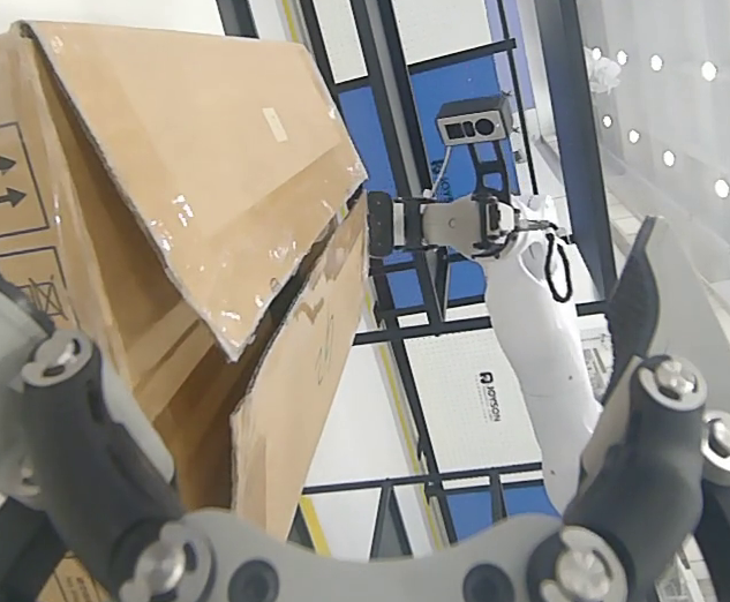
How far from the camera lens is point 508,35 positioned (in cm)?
284.4

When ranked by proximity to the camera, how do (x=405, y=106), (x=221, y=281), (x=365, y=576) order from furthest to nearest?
(x=405, y=106) → (x=221, y=281) → (x=365, y=576)

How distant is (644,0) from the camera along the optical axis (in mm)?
5071

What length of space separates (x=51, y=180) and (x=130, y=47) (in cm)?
6.4

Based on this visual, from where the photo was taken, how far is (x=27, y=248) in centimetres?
15.9

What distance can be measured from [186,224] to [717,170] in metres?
6.216

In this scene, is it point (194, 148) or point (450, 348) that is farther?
point (450, 348)

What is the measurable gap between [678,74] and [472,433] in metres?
4.067

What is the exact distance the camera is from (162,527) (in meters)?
0.073

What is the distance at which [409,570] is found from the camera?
64 mm

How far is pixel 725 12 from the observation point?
14.207ft

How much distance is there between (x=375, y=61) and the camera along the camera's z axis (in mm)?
912

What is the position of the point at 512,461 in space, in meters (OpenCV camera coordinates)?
(0.998, 1.074, 3.931)

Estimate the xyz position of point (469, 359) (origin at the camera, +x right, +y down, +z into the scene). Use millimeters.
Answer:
(692, 377, 3749)

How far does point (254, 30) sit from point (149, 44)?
1.207 m

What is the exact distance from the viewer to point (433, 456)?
13.433ft

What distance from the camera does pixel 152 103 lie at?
0.185 metres

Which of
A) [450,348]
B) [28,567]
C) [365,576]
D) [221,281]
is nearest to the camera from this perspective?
[365,576]

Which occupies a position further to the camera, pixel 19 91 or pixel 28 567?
pixel 19 91

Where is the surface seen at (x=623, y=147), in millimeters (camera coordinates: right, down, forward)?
(3027, -1768, 6168)

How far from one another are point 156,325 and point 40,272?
1.50 inches

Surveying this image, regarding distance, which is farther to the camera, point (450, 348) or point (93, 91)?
point (450, 348)
